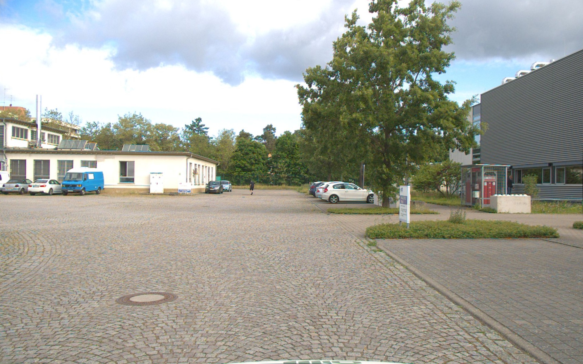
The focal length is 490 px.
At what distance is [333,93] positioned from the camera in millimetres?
23124

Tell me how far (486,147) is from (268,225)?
98.5ft

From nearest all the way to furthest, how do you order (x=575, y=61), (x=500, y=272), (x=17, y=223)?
(x=500, y=272), (x=17, y=223), (x=575, y=61)

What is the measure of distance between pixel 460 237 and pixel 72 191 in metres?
39.8

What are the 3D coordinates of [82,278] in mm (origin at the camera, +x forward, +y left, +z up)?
(7840, 3425, -1507)

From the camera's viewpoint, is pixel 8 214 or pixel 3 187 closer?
pixel 8 214

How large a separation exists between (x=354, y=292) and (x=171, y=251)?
538 centimetres

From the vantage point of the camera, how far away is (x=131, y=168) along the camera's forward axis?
51554mm

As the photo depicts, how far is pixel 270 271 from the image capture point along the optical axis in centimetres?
831

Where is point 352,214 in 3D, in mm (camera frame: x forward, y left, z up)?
(21957, -2511, -1537)

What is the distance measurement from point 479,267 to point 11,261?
348 inches

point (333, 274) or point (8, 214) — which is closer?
point (333, 274)

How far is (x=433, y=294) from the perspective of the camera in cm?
671

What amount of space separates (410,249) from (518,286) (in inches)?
151

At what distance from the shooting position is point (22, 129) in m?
53.6

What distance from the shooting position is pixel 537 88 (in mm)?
33003

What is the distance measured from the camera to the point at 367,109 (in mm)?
25002

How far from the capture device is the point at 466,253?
10.2m

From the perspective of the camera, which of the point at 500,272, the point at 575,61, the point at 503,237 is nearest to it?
the point at 500,272

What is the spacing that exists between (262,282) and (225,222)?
10.4 m

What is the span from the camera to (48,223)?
17.4m

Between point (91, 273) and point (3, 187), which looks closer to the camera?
point (91, 273)

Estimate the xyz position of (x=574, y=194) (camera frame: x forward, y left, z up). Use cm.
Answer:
(2867, -1630, -85)
